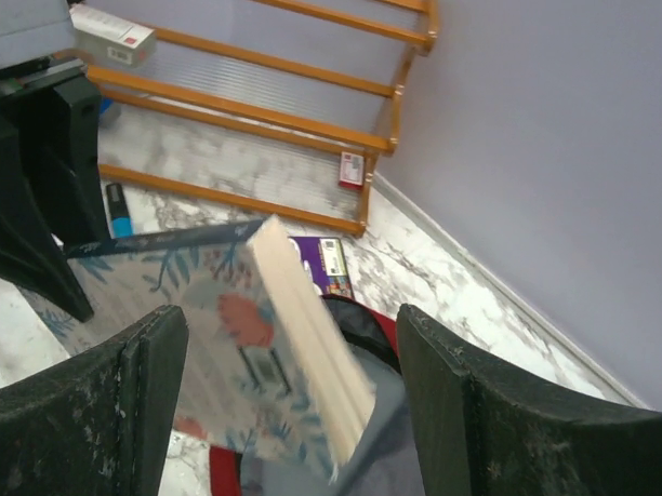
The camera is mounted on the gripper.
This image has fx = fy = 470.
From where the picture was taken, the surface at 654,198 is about 56.3 centimeters away.
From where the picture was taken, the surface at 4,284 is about 56.8 centimeters away.
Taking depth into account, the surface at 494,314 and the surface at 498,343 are 4.7 centimeters apart.
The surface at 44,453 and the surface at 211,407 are 19.3 centimeters apart.
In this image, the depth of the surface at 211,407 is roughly 25.0 centimeters.
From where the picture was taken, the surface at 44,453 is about 6.7 centimeters away.
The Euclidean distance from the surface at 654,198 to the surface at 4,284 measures 79.6 centimeters.
